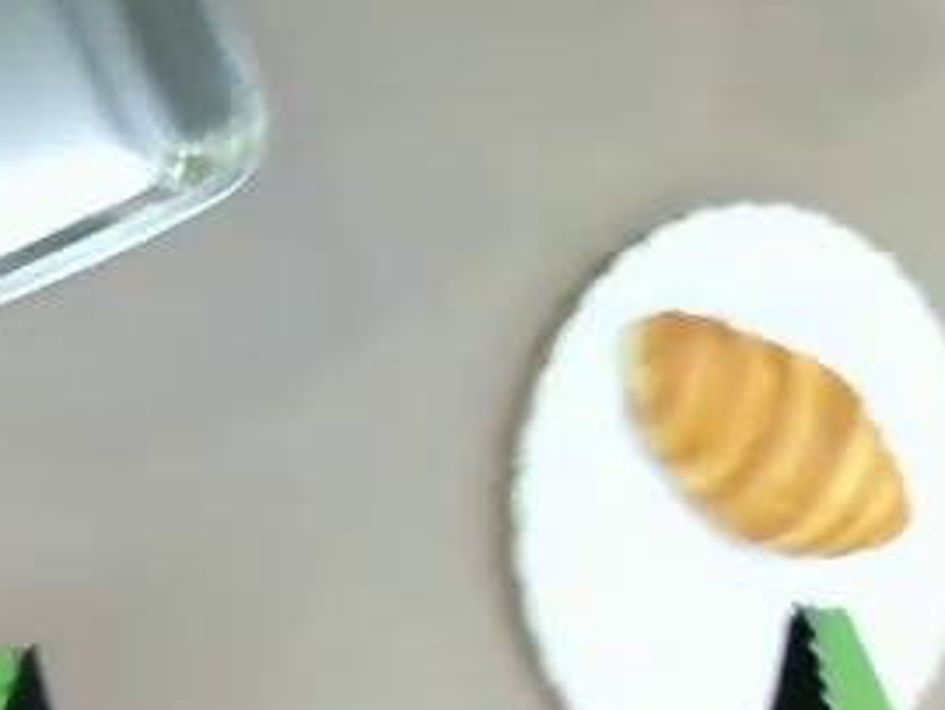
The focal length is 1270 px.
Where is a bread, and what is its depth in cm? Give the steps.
Location: (768, 438)
Endpoints: (726, 535), (797, 352)
Apparent size = √((797 − 726)² + (535 − 352)²) = 196 px
True size ≈ 6.9 cm
Depth = focal length × true size ÷ apparent size = 1270 × 6.9 ÷ 196 = 44.7 cm
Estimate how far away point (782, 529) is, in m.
0.422
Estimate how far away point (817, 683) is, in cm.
11.9
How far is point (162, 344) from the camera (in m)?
0.389
